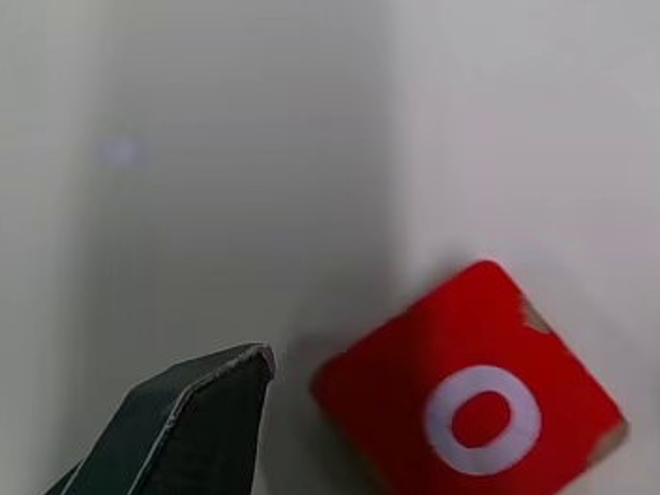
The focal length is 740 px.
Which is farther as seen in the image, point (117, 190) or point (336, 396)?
point (117, 190)

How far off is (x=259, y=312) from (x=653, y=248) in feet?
0.206

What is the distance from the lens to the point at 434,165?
0.124 m

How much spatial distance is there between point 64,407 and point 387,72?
76 millimetres

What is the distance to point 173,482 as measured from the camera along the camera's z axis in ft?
0.229

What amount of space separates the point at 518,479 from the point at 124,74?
0.322ft

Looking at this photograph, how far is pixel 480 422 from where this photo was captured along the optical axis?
0.304 feet

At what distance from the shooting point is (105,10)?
0.474ft

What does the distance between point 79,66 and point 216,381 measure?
0.081 m

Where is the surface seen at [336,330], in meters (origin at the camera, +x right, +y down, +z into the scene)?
(0.001, 0.013, 0.116)

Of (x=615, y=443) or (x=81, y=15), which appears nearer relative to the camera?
(x=615, y=443)

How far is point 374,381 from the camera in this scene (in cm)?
9.6

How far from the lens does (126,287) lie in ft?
0.407

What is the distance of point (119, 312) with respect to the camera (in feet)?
0.401

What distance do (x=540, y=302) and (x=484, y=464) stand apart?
0.105 ft

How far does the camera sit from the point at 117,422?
0.072 m

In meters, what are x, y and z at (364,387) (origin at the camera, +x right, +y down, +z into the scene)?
(0.005, 0.018, 0.096)

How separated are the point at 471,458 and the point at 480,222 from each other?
4.2 cm

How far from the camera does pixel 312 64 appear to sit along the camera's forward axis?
134 mm

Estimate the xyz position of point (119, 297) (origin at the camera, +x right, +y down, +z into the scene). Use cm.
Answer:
(-3.4, 0.8, 12.3)

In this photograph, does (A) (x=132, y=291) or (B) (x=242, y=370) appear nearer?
(B) (x=242, y=370)
